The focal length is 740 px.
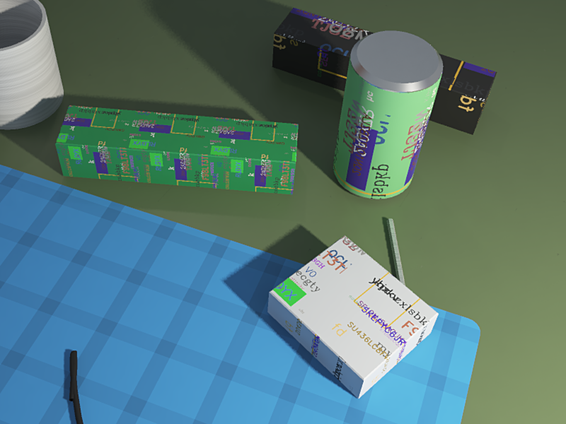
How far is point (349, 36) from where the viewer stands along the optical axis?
667 millimetres

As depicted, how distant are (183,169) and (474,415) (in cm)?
27.9

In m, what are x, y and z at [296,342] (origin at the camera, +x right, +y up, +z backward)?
(0.010, -0.090, -0.514)

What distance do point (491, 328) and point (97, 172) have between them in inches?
12.71

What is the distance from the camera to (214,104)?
0.661m

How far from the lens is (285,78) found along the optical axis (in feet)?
2.258

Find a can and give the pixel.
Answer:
(385, 112)

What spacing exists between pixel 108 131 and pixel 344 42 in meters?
0.225

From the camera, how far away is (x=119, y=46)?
0.704 metres

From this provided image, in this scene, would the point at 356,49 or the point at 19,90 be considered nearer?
the point at 356,49

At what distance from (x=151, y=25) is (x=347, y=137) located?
10.70 inches

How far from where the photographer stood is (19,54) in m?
0.577

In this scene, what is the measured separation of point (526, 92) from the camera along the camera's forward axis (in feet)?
2.279

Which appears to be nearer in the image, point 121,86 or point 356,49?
point 356,49

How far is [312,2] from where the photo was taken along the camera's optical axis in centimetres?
76.6

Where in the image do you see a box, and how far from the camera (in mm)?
(178, 150), 571 mm

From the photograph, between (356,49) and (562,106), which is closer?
(356,49)

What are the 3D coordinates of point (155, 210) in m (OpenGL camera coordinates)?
(-0.100, 0.001, -0.581)

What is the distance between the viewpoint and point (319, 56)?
0.663 meters
